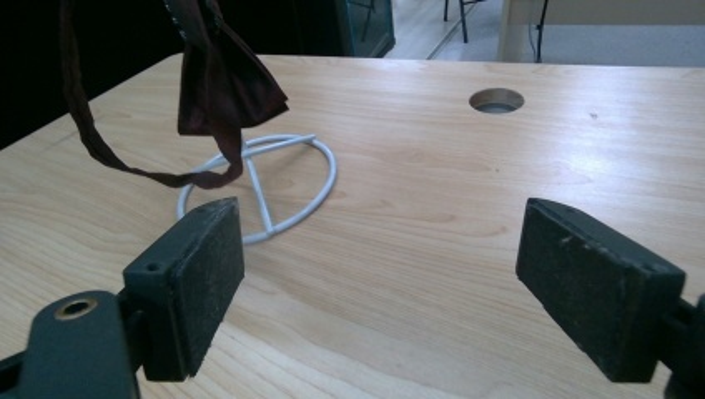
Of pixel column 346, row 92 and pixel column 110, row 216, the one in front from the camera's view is pixel column 110, row 216.
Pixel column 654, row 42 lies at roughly 175.0 centimetres from the camera.
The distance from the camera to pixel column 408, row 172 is 28.7 centimetres.
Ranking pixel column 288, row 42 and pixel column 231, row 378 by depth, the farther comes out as pixel column 288, row 42.
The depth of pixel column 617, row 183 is 24.3 centimetres.
